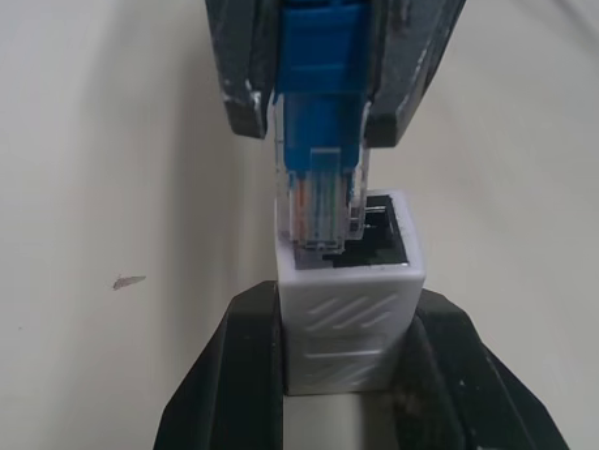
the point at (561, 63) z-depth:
17.0 centimetres.
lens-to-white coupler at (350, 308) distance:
7.4 centimetres.
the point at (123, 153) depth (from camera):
13.6 centimetres.
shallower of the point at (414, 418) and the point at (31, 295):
The point at (414, 418).
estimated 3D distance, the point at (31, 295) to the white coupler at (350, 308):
7.0 centimetres.
